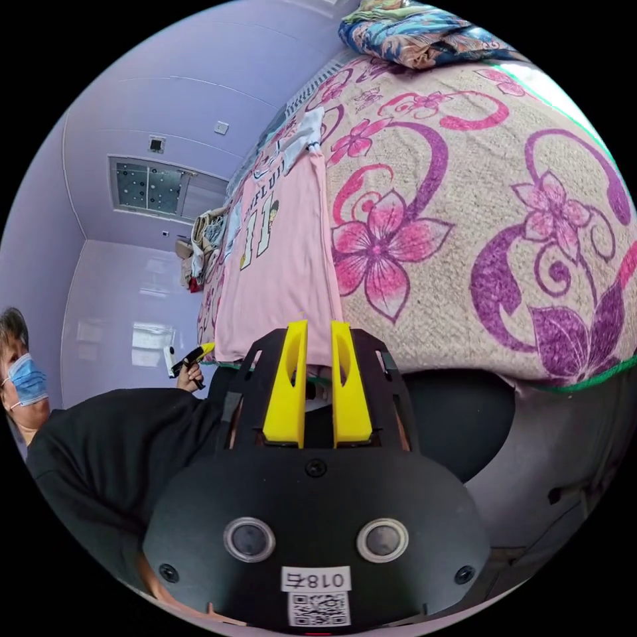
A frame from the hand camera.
Q: From where the camera sits, does point (345, 272) lie nearer than point (174, 221)? Return a boolean.
A: True
Q: What is the depth value of point (370, 261)? Use millimetres.
A: 188 millimetres
Q: Tell me how far into the scene point (426, 395) sits, measured from the camera. Use millimetres.
A: 154 millimetres
Q: Please report the distance between the lens and point (342, 409). Use millimetres.
A: 68 millimetres
